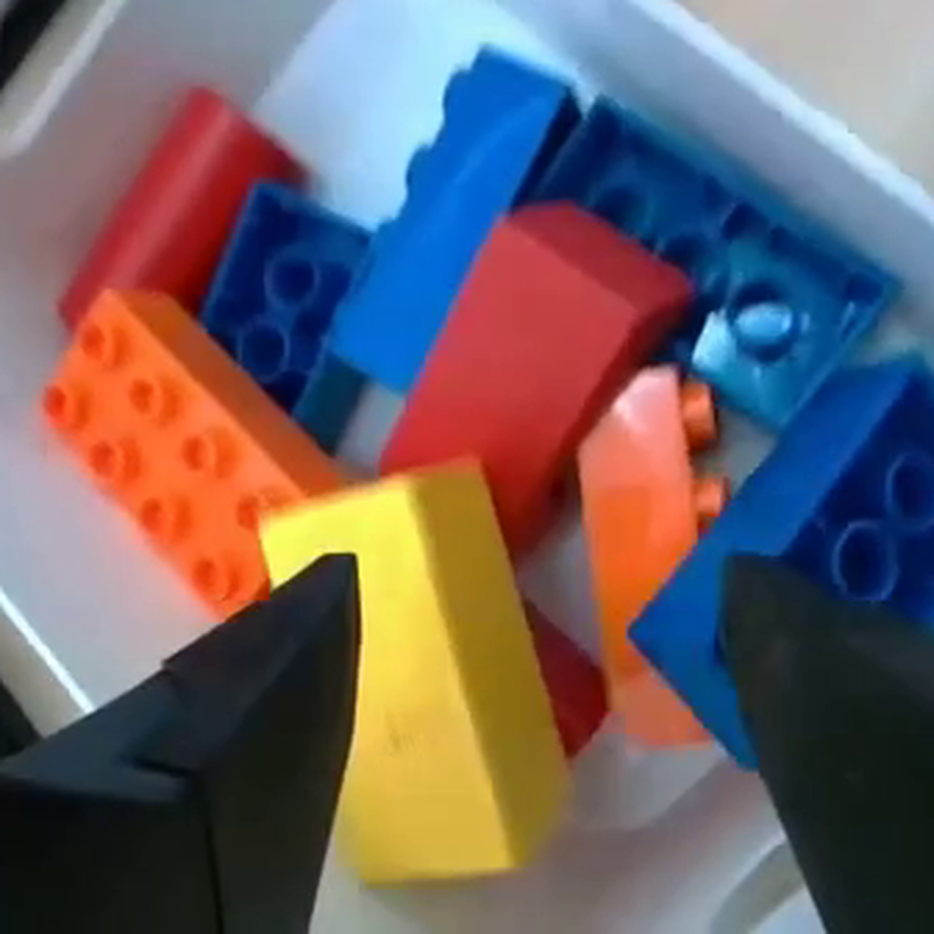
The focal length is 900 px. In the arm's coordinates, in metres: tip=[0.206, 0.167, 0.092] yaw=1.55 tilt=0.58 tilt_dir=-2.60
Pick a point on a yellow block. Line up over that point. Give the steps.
Yellow block: pixel (423, 671)
Going straight down, the gripper lands at: (612, 588)
Error right in the image ≈ -0.024 m
Error up in the image ≈ -0.011 m
Image right, in the arm's axes = (cos(yaw), sin(yaw)) = (cos(1.55), sin(1.55)) = (0.021, 1.000)
Image up, in the arm's axes = (-sin(yaw), cos(yaw)) = (-1.000, 0.021)
Move = error right * image right + error up * image up = -0.024 * (0.021, 1.000) + (-0.011) * (-1.000, 0.021) = (0.010, -0.024) m
New position = tip + move = (0.206, 0.167) + (0.010, -0.024) = (0.216, 0.143) m
Distance to move = sqrt(0.010^2 + (-0.024)^2) = 0.026 m
Already lined up (within 0.02 m)? 0.026 >= 0.02, so no
